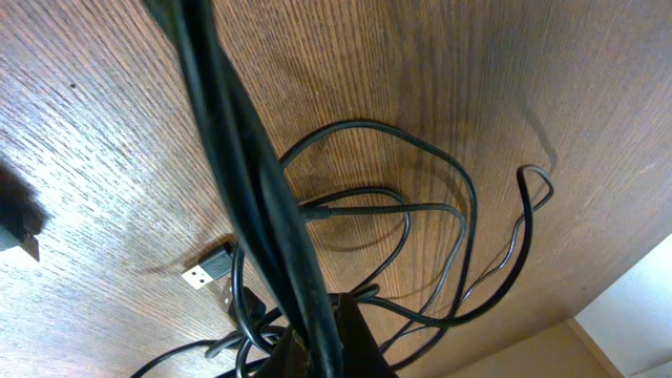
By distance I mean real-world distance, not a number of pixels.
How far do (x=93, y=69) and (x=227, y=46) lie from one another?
0.039m

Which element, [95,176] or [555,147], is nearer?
[95,176]

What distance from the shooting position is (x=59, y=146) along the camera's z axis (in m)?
0.112

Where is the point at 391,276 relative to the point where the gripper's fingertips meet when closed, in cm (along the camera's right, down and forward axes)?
(4.5, 3.7, 18.2)

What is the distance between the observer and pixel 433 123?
164 millimetres

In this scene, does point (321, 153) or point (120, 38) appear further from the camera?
point (321, 153)

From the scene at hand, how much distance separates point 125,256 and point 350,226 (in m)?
0.117

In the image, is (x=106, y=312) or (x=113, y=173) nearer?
(x=113, y=173)

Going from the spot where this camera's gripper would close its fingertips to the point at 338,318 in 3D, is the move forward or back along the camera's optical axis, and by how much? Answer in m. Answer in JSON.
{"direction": "back", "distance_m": 0.019}

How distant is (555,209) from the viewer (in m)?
0.292

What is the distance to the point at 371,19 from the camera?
11.6 centimetres

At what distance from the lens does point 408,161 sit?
0.178 meters

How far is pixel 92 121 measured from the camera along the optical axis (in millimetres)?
110

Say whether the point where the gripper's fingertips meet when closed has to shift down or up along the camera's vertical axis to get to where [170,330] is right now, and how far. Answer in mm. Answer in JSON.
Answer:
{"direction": "down", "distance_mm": 59}

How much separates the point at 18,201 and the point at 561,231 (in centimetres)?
40.4

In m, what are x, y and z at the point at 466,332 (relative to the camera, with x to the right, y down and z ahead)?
(0.202, 0.222, 0.528)

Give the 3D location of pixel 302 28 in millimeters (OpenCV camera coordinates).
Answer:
(-11, -53, 111)

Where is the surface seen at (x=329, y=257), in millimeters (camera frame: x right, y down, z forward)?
(-5, 44, 222)

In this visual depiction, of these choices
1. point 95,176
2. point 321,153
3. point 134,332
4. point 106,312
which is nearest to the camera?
point 95,176

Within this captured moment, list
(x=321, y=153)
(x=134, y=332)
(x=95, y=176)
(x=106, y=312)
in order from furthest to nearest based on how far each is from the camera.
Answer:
(x=134, y=332) > (x=106, y=312) > (x=321, y=153) > (x=95, y=176)

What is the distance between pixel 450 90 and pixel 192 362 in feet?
0.900

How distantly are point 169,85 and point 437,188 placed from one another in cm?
15.4

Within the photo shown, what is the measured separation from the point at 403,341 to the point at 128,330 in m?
0.338

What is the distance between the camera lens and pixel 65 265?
151 mm

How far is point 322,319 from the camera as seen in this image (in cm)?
6.5

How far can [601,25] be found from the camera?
0.154m

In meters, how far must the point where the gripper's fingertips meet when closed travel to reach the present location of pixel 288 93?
0.078
